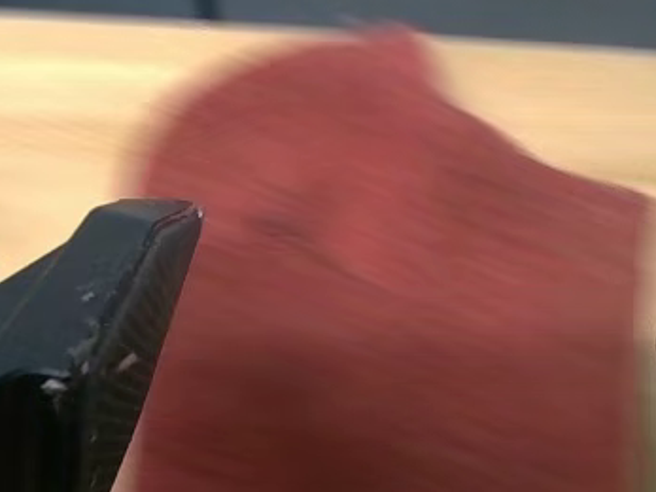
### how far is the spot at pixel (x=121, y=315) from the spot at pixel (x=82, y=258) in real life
0.9 cm

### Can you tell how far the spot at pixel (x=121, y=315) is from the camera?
7.0 cm

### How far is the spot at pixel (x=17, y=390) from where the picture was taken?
6.2 cm

